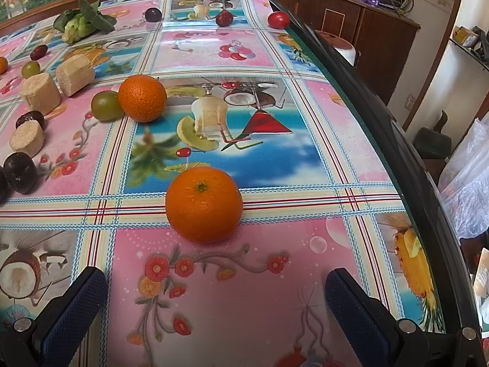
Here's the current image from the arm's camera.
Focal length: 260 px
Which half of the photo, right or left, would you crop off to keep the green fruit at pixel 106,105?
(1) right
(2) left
1
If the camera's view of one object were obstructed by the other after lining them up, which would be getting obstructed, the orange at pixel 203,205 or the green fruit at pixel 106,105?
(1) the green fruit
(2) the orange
1
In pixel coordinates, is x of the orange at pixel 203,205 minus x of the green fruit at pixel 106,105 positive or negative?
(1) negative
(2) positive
2
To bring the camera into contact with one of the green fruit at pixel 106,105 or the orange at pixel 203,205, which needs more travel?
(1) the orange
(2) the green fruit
2
